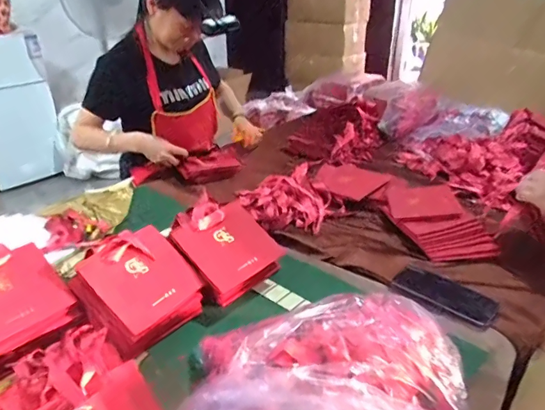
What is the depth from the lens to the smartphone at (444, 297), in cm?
71.6
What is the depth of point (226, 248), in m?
0.718
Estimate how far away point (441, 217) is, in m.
0.883
